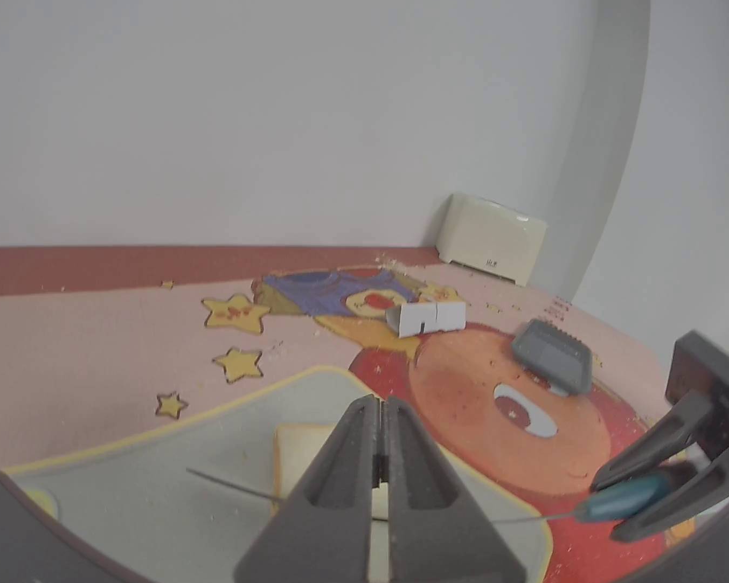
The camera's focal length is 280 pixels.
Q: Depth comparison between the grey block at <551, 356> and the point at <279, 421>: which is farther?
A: Probably the grey block at <551, 356>.
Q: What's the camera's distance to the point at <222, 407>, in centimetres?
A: Looks like 15.6 centimetres.
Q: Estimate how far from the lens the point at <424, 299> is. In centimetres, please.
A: It's 39.7 centimetres away.
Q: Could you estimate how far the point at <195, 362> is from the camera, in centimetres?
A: I'd say 17.9 centimetres.
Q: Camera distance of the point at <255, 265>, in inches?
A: It's roughly 13.4 inches from the lens.
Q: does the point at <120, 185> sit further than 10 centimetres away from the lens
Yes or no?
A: yes
